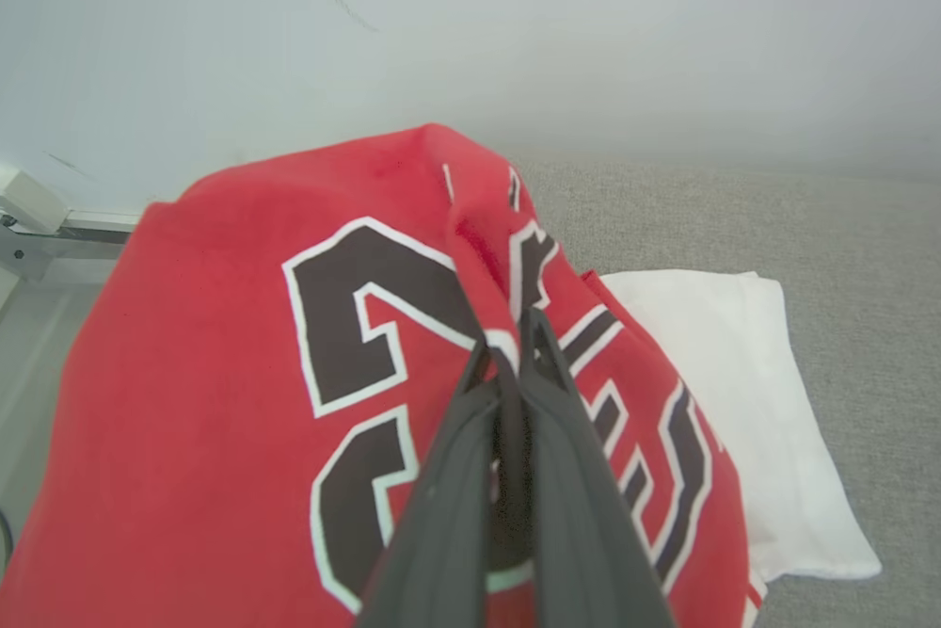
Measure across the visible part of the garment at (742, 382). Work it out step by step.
True span ≈ 13.1 cm
Opposite edges: (684, 270), (844, 578)
Span in the image = sqrt((844 - 684)^2 + (578 - 270)^2) = 347 px
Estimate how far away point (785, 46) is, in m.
0.315
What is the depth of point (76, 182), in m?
0.513
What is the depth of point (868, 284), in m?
0.211
